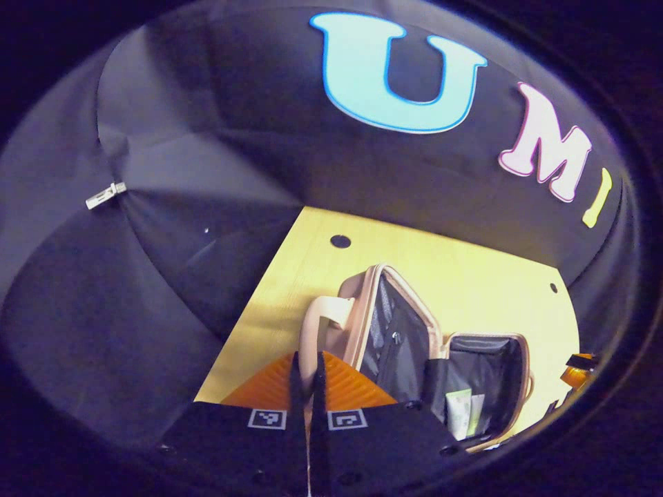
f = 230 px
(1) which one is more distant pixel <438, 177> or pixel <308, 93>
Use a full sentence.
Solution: Comparing pixel <438, 177> with pixel <308, 93>, the object at greater depth is pixel <438, 177>.
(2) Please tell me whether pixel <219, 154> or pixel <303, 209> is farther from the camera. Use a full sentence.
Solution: When pixel <219, 154> and pixel <303, 209> are compared by camera distance, the farther is pixel <303, 209>.
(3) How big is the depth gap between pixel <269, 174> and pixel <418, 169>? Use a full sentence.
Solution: With pixel <418, 169> set to zero depth, pixel <269, 174> sits at 9.0 centimetres.
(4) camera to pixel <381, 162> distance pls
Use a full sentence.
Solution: Pixel <381, 162> sits 45.8 centimetres from the camera.
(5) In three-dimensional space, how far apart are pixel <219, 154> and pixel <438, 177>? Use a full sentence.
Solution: As the crow flies, pixel <219, 154> to pixel <438, 177> is 52.7 centimetres.
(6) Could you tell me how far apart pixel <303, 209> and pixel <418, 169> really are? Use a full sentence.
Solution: The real-world distance between pixel <303, 209> and pixel <418, 169> is approximately 34.7 centimetres.
